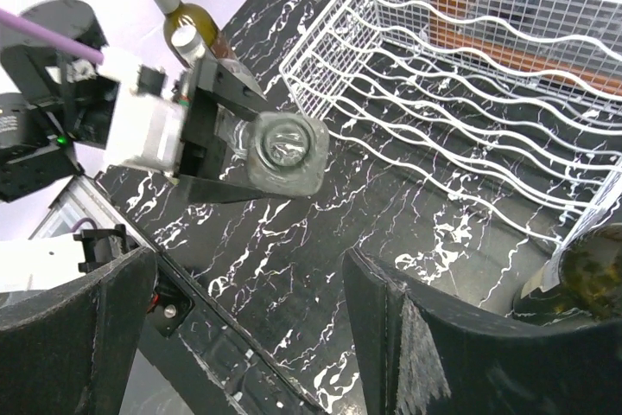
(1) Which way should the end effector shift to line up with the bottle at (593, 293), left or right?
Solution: right
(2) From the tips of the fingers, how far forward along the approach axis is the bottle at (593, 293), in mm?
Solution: 28 mm
